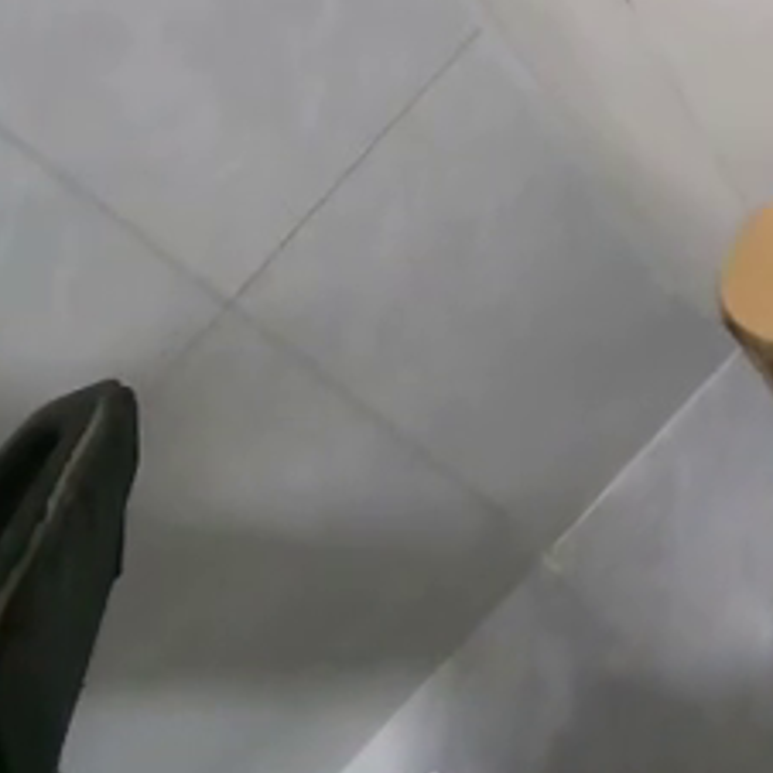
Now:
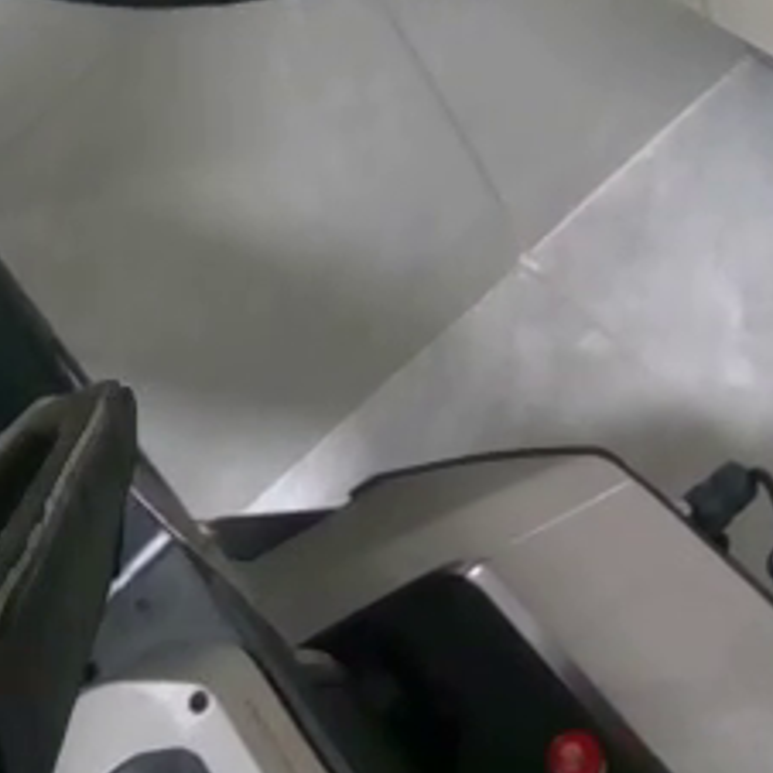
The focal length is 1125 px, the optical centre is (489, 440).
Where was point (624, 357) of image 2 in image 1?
[739, 610]
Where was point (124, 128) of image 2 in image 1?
[175, 456]
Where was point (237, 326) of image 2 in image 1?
[321, 602]
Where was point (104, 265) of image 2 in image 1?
[172, 575]
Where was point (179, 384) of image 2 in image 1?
[266, 662]
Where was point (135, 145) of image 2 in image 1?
[189, 468]
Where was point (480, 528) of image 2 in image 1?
out of view
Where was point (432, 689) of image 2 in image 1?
out of view
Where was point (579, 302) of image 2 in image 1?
[689, 541]
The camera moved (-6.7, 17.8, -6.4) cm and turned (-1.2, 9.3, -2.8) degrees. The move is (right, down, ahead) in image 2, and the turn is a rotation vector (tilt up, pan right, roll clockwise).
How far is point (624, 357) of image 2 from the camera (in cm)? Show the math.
Match in image 1: (739, 610)
Lens distortion: small
With the camera's turn undone = (739, 610) rotated by (1.2, -9.3, 2.8) degrees = (544, 590)
Disparity in y = 590 - 357 = 233 px
Pixels from centre = 590 - 440 = 150 px
Depth = (focal length · move down - pixels from centre · move ahead) / disparity = (1125 · 17.8 - 150 · (-6.4)) / 233 = (20025 - (-960)) / 233 = 20985 / 233 = 90.1 cm
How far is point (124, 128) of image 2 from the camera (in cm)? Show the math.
Match in image 1: (175, 456)
Lens distortion: small
With the camera's turn undone = (175, 456) rotated by (1.2, -9.3, 2.8) degrees = (-33, 412)
Disparity in y = 412 - 128 = 284 px
Pixels from centre = 412 - 440 = -28 px
Depth = (focal length · move down - pixels from centre · move ahead) / disparity = (1125 · 17.8 - (-28) · (-6.4)) / 284 = (20025 - 179.2) / 284 = 19845.8 / 284 = 69.9 cm
